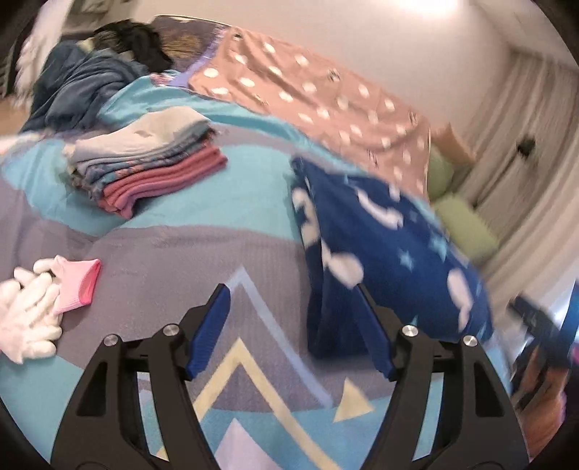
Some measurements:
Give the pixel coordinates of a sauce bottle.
I don't see any sauce bottle in this image.

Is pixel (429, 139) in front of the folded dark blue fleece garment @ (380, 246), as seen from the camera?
No.

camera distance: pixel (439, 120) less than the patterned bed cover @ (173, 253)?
No.

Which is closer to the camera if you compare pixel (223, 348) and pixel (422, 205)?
Pixel (223, 348).

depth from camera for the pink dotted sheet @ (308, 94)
Approximately 98.4 cm.

